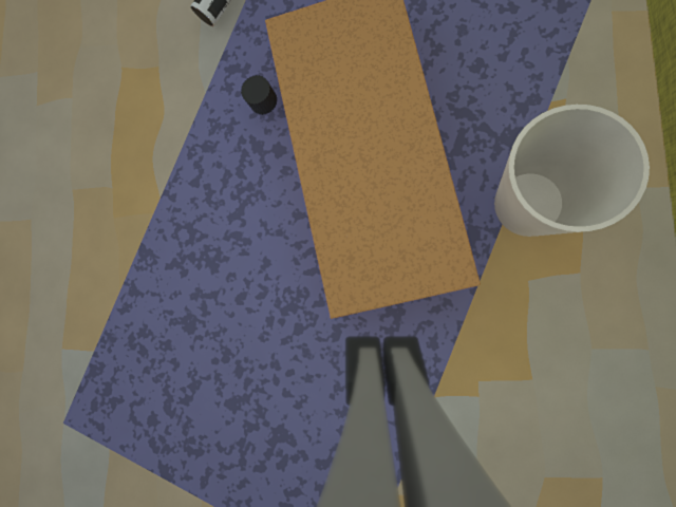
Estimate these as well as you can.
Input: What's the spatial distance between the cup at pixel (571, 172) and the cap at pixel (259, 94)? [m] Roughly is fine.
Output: 0.27 meters or so.
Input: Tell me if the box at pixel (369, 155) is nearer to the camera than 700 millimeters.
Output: yes
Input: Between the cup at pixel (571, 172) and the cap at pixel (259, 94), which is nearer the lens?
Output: Looks like the cup.
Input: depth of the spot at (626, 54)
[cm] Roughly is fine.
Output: Its depth is about 36 centimeters.
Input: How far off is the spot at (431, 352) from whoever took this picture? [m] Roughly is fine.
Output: Its depth is about 0.36 meters.
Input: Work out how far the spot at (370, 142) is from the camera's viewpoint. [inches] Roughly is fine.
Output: 13 inches, roughly.
